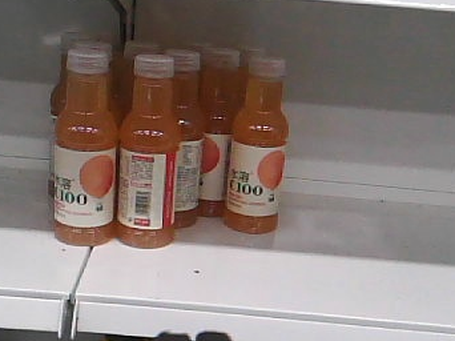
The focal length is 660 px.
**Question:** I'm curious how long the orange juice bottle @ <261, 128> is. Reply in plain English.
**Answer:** Looks like 19.6 centimetres.

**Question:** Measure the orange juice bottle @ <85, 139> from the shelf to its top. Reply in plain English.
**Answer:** It stands 18.9 centimetres high.

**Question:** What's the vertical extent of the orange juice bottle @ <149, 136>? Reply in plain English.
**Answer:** I'd say 18.9 centimetres.

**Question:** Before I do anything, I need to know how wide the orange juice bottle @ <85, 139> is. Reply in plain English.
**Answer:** Something like 6.2 centimetres.

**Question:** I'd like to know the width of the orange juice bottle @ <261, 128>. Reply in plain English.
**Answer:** Probably around 5.7 centimetres.

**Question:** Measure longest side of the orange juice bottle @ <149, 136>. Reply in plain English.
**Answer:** About 19.7 centimetres.

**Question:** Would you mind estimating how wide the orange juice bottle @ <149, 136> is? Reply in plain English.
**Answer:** Maybe 5.8 centimetres.

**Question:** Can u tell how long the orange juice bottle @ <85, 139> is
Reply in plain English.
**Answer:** I'd say 19.9 centimetres.

